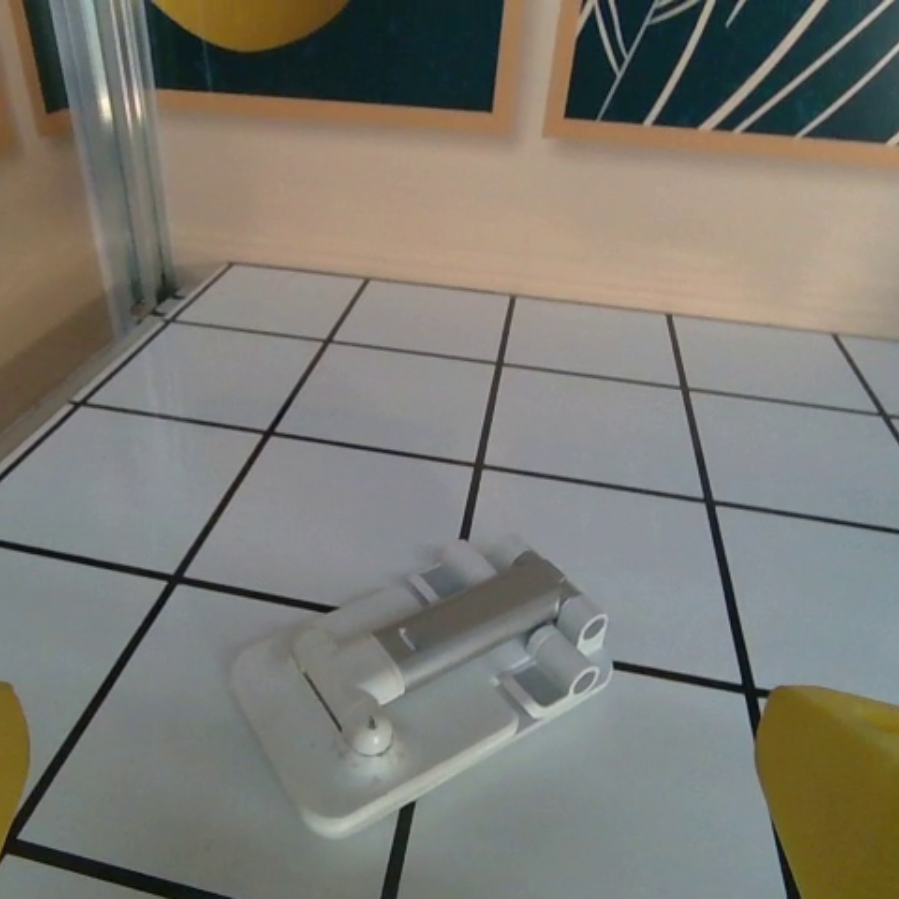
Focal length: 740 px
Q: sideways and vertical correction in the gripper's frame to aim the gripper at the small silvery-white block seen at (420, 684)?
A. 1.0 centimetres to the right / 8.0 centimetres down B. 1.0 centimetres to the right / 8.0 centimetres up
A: A
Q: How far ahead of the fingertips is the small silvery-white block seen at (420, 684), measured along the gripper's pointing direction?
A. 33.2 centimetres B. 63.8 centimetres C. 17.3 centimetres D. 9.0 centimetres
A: D
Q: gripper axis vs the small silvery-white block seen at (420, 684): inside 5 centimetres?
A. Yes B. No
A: B
